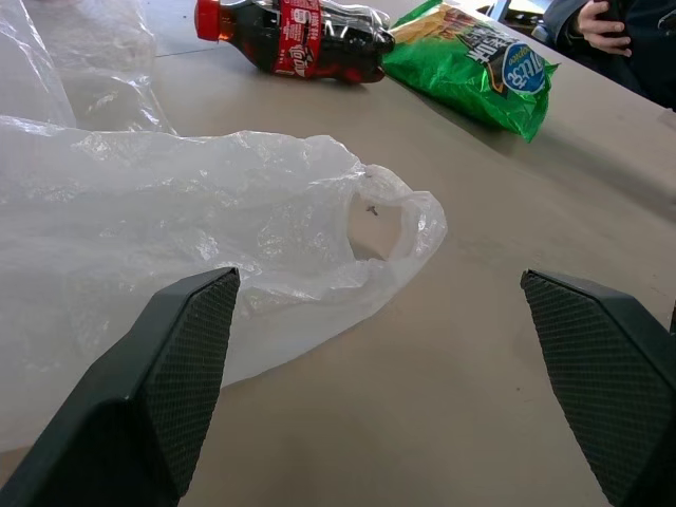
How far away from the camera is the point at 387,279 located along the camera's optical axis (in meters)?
0.16

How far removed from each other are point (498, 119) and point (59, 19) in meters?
0.34

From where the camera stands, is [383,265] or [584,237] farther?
[584,237]

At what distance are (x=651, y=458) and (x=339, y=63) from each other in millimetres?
333

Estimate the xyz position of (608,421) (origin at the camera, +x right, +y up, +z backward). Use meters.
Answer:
(0.047, -0.030, -0.071)

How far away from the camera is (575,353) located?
0.270 ft

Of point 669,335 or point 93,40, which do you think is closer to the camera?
point 669,335

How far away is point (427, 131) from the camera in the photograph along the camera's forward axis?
33.3cm

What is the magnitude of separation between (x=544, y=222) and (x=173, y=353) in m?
0.28

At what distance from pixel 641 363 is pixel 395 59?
0.38m

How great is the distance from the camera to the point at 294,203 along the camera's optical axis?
0.497ft

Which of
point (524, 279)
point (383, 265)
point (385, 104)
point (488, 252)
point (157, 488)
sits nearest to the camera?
point (157, 488)

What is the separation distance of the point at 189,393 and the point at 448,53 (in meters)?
0.38

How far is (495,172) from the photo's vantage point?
1.039 feet

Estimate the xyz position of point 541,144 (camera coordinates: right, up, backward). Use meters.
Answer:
(0.187, 0.101, -0.380)

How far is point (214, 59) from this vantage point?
31.9cm

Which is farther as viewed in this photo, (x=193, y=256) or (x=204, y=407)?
(x=193, y=256)

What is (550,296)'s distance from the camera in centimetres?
9.1

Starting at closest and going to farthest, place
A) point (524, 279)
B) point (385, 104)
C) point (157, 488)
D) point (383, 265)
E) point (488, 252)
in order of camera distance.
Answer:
point (157, 488) → point (524, 279) → point (383, 265) → point (488, 252) → point (385, 104)

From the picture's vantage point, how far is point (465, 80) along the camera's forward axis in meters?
0.36

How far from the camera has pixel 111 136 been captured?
13.7 cm

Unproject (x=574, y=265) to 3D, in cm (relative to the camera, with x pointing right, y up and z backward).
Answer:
(14.7, -0.8, -25.7)

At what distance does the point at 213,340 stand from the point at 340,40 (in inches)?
11.89
